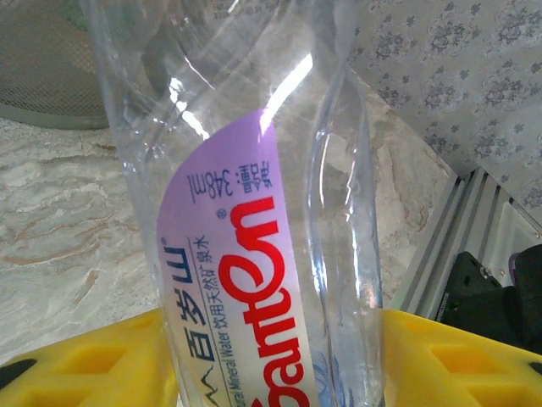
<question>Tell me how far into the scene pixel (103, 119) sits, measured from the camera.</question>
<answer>0.267 meters.</answer>
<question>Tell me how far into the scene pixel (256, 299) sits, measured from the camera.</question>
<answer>0.061 meters.</answer>
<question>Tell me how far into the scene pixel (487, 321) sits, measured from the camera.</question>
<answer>0.304 meters.</answer>
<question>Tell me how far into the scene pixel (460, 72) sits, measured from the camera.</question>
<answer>0.504 meters.</answer>
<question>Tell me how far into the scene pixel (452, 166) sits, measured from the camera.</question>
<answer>0.585 meters.</answer>
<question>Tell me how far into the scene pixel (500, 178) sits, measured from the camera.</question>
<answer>0.551 meters.</answer>
